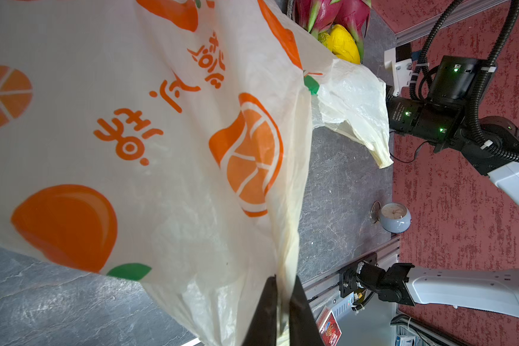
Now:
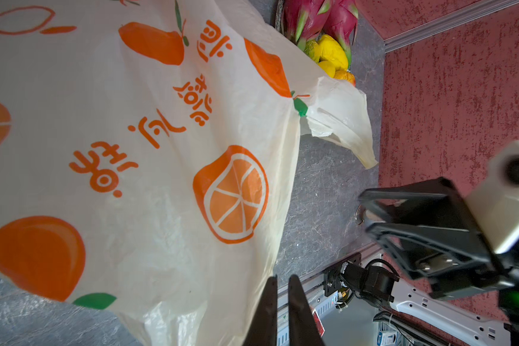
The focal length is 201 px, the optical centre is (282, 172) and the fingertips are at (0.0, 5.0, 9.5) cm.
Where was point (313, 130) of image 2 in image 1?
[324, 115]
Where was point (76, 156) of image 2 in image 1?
[99, 123]
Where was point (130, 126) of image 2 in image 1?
[152, 91]
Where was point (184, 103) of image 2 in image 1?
[199, 67]
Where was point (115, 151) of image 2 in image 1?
[139, 117]
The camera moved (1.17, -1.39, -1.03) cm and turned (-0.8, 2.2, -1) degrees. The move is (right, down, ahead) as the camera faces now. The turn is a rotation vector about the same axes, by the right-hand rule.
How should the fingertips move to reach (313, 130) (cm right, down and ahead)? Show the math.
Same point in image 1: (324, 115)
Lens distortion: small
Without the rotation = (324, 115) rotated by (0.8, -2.2, 1) degrees = (317, 113)
Parallax in y = 113 - 130 = -17 px
Pixels from centre = 113 - 172 = -59 px
Depth = (focal length * move down - pixels from centre * move ahead) / parallax = (201 * (-1.39) - (-59) * (-1.03)) / (-17) = (-279.39 - 60.77) / (-17) = -340.16 / (-17) = 20.0 cm
Right of the camera ~ 3.0 cm
Down from the camera ~ -3.9 cm
From the fingertips = (right, down, depth) - fingertips = (3.0, -3.9, 20.0) - (0.0, 5.0, 9.5) = (3.0, -8.9, 10.5) cm
Between the fingers? no
